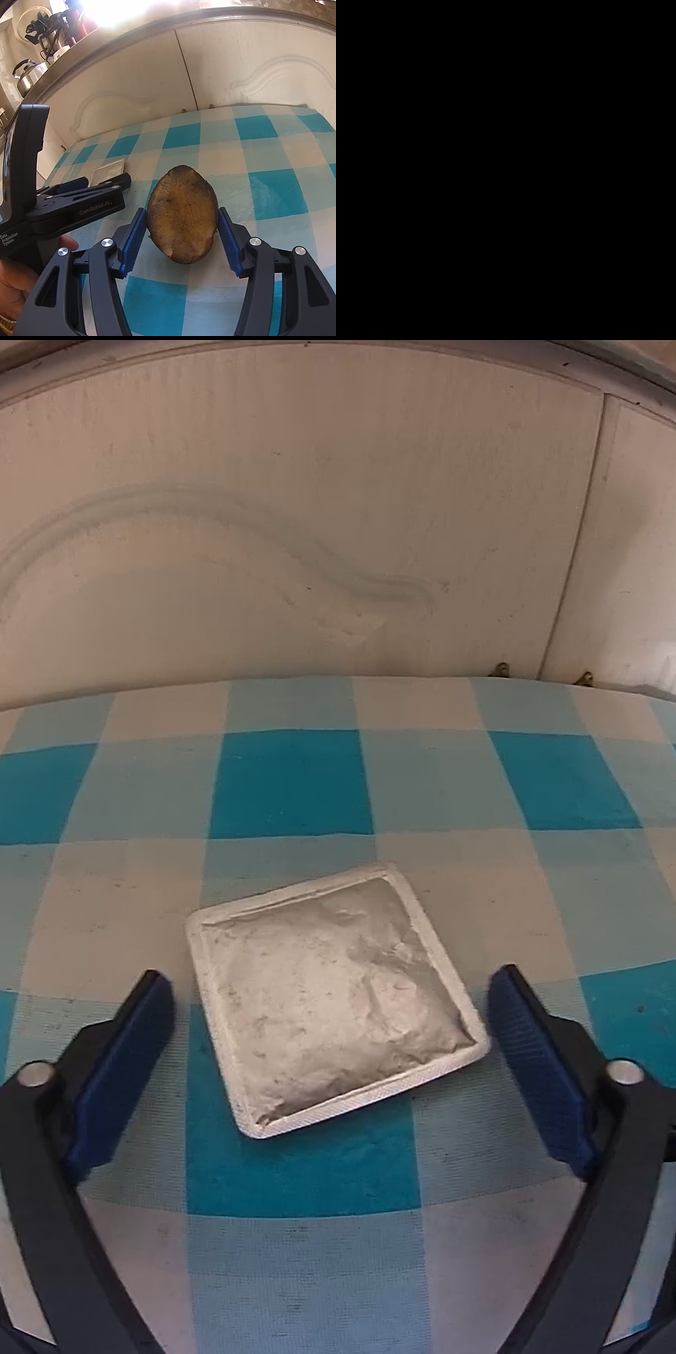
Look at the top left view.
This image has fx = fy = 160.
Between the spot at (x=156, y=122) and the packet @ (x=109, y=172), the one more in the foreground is the packet @ (x=109, y=172).
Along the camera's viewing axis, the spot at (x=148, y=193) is eighteen centimetres out.
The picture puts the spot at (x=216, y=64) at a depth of twenty-one centimetres.
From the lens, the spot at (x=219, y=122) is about twenty-three centimetres away.
